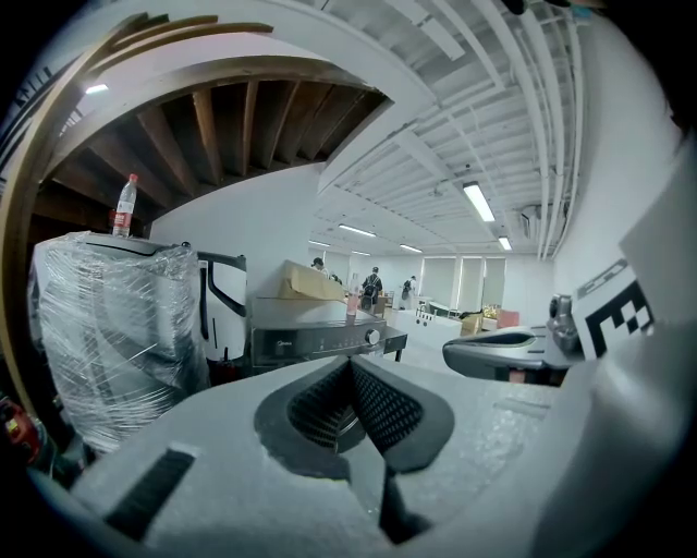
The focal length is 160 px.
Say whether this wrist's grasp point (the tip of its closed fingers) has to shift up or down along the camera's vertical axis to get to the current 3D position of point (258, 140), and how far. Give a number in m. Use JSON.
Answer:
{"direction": "up", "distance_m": 1.202}

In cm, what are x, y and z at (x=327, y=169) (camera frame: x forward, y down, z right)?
(191.4, -137.0, -28.4)

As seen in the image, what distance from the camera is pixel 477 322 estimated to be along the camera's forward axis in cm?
381.6

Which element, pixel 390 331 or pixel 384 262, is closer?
pixel 390 331

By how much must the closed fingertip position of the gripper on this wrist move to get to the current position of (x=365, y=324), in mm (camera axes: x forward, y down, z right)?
(584, 162, 62)

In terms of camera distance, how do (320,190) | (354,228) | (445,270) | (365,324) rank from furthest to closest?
(445,270) → (354,228) → (320,190) → (365,324)

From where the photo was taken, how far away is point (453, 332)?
310.9cm

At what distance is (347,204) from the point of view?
342.7 cm

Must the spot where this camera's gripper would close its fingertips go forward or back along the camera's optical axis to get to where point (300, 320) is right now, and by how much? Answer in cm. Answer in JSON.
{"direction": "forward", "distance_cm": 50.6}

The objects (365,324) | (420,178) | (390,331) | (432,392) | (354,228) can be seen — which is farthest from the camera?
(354,228)

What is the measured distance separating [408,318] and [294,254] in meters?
3.171

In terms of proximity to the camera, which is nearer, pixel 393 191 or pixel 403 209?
pixel 393 191

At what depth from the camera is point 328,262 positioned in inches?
207.87

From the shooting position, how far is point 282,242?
1.816m

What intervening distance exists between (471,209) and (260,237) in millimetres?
3221

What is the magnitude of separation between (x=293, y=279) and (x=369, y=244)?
433.4 centimetres

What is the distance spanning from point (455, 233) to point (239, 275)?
4978 mm

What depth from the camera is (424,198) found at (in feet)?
8.981

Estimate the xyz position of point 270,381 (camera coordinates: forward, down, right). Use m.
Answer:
(0.072, 0.056, -0.041)

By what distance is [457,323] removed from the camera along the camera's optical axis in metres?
3.276

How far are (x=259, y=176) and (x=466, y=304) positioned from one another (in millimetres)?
6177

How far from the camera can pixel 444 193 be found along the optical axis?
237.5 cm

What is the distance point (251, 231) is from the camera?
1582mm

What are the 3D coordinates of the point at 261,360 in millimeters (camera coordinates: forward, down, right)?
(477, 287, -293)

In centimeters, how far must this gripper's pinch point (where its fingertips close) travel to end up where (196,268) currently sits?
89.1

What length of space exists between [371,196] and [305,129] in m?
2.120

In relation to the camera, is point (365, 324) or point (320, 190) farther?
point (320, 190)
